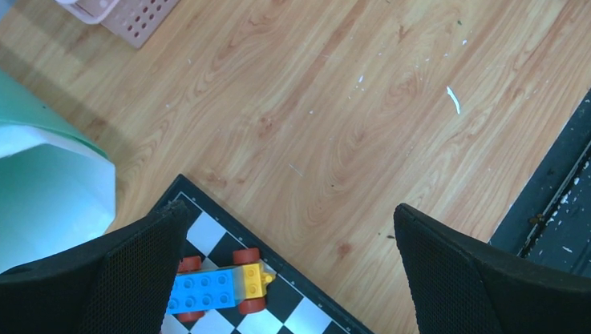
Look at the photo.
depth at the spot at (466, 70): 393 millimeters
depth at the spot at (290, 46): 427 millimeters
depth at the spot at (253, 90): 423 millimeters
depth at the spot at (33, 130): 295 millimeters
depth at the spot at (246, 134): 415 millimeters
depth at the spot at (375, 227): 377 millimeters
